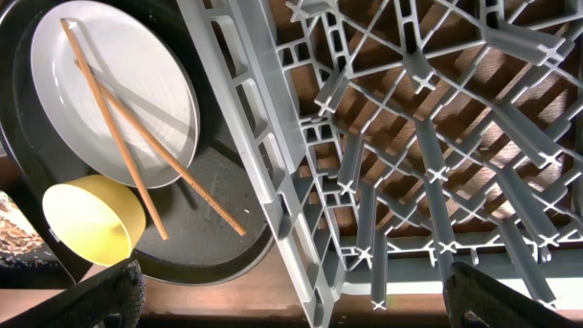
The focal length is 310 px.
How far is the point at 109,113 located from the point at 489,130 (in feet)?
1.15

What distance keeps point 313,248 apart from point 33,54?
1.074 ft

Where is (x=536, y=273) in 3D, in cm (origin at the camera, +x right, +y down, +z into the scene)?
(16.6, 7.4, 21.0)

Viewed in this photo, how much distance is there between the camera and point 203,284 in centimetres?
40.6

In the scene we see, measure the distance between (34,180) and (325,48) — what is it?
1.370ft

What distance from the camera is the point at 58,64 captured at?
1.032ft

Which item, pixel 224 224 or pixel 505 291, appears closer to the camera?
pixel 505 291

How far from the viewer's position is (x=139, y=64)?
29.3cm

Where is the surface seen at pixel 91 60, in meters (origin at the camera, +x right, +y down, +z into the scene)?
(-0.200, -0.103, 0.306)

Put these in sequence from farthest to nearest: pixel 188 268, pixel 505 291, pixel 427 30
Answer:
pixel 188 268 → pixel 427 30 → pixel 505 291

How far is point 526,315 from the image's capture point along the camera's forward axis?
0.06 metres

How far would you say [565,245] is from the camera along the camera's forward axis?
26.8 centimetres

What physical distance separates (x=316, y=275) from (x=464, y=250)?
143 mm

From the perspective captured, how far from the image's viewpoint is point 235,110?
0.18 meters

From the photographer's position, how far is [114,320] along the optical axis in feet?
0.27

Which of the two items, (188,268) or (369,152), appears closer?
(369,152)

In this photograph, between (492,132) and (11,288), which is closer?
(492,132)

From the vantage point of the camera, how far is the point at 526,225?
190mm

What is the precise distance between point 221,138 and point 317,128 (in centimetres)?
10.3

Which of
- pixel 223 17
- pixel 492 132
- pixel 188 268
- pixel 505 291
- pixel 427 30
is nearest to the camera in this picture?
pixel 505 291

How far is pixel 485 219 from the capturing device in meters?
0.26

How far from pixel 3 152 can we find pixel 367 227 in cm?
48.0

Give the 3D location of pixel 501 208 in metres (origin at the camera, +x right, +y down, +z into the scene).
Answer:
(0.179, 0.038, 0.265)
